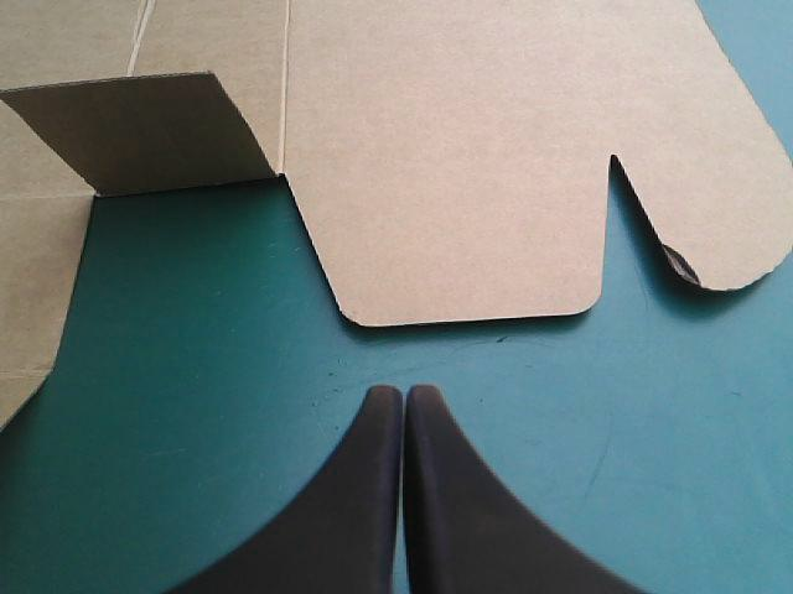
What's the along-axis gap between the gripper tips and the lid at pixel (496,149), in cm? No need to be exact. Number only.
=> 25
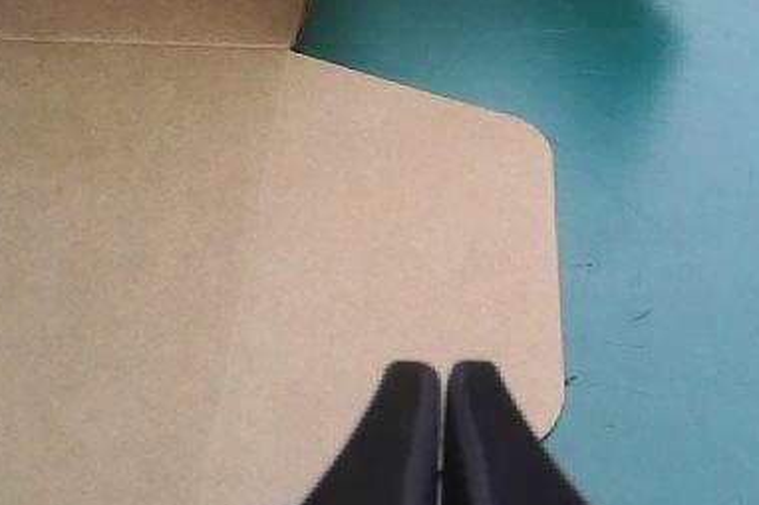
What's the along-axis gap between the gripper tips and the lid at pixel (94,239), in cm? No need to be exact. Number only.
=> 18
